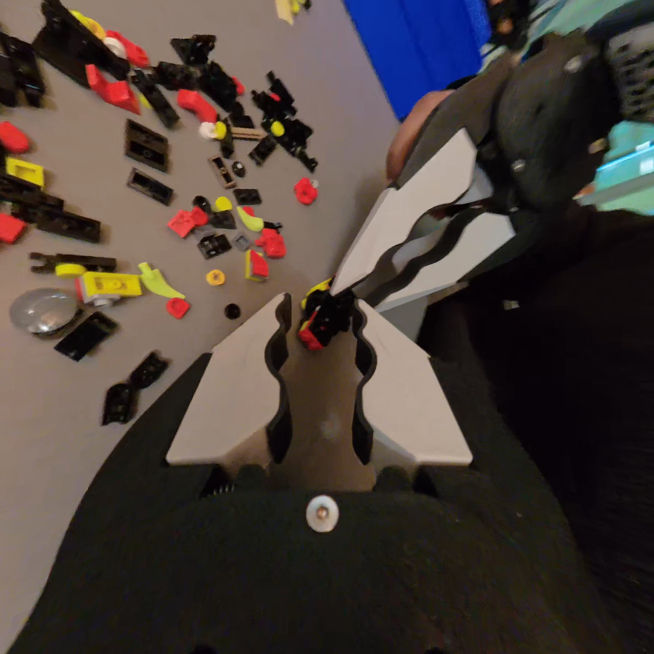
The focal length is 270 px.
Operator: Less than 300 inches from the camera: is that where the spot at <631, 128> is? True or false?
Robot: true
Operator: Less than 2 inches from the camera: is that where the spot at <67, 304> is? True or false?
Robot: false
Operator: Less than 20 inches from the camera: is that where the spot at <263, 178> is? True or false?
Robot: true
